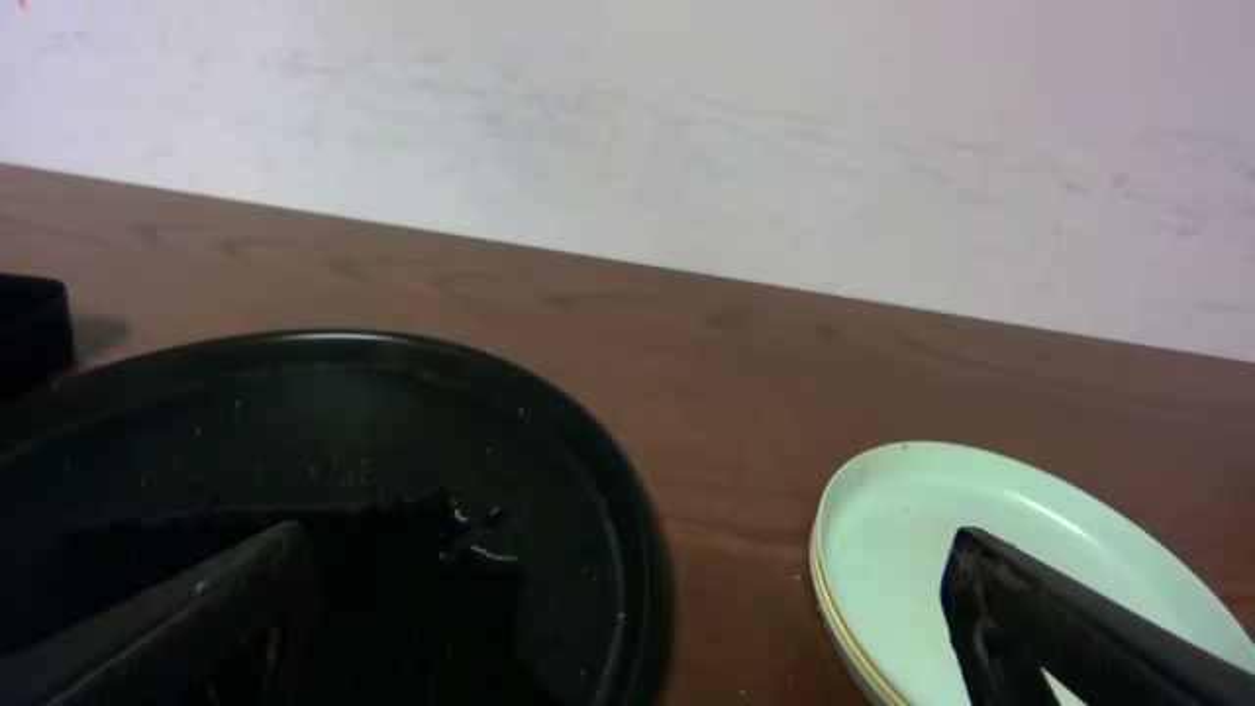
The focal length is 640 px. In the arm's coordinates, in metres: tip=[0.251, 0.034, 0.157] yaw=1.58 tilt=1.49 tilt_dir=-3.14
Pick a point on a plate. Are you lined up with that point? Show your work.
Plate: pixel (916, 489)
Going straight down, the gripper lands: below the image
Gap right in the image ≈ 0.168 m
Gap up in the image ≈ 0.199 m
Image right, in the arm's axes = (cos(yaw), sin(yaw)) = (cos(1.58), sin(1.58)) = (-0.009, 1.000)
Image up, in the arm's axes = (-sin(yaw), cos(yaw)) = (-1.000, -0.009)
Move = gap right × image right + gap up × image up = 0.168 × (-0.009, 1.000) + 0.199 × (-1.000, -0.009) = (-0.201, 0.166) m
Target = tip + move = (0.251, 0.034) + (-0.201, 0.166) = (0.050, 0.200) m
Length of the move = √((-0.201)² + 0.166²) = 0.261 m
Lined up (within 0.02 m)? 0.261 ≥ 0.02, so no
